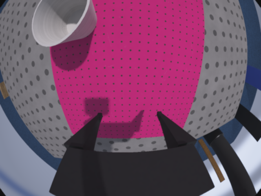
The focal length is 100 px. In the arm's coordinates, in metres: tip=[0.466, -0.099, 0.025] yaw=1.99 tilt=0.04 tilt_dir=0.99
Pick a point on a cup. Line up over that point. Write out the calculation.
Cup: pixel (62, 21)
Going straight down, the gripper lands at: (128, 98)
Gap right in the picture ≈ -0.113 m
Gap up in the picture ≈ 0.165 m
Picture right, in the arm's axes = (cos(yaw), sin(yaw)) = (cos(1.99), sin(1.99)) = (-0.407, 0.913)
Picture up, in the arm's axes = (-sin(yaw), cos(yaw)) = (-0.913, -0.407)
Move = gap right × picture right + gap up × picture up = -0.113 × (-0.407, 0.913) + 0.165 × (-0.913, -0.407) = (-0.105, -0.170) m
New position = tip + move = (0.466, -0.099) + (-0.105, -0.170) = (0.361, -0.269) m
Length of the move = √((-0.105)² + (-0.170)²) = 0.200 m
Already lined up (within 0.02 m)? 0.200 ≥ 0.02, so no
